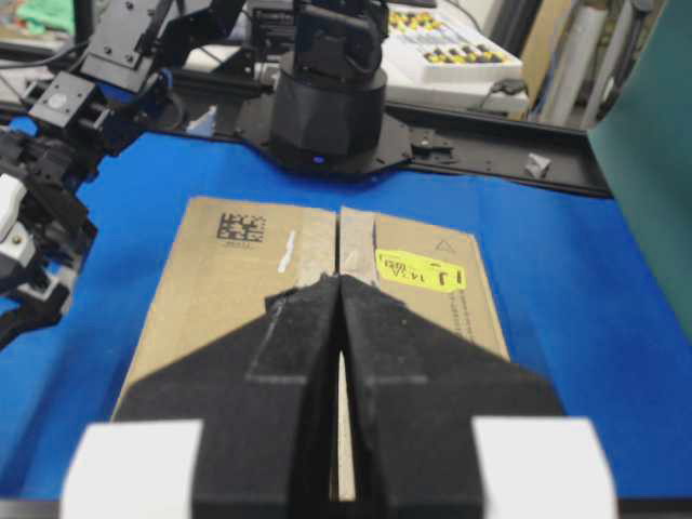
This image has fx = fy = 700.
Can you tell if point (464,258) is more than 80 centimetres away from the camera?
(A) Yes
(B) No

B

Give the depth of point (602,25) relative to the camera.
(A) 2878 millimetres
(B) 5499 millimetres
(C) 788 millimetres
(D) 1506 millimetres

A

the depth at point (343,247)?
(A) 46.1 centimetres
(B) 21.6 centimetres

A

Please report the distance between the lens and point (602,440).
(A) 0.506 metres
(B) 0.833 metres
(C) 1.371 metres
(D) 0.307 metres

A

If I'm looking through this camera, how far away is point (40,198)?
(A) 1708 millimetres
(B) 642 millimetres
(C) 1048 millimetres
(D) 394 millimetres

D

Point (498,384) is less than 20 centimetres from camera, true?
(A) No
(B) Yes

B

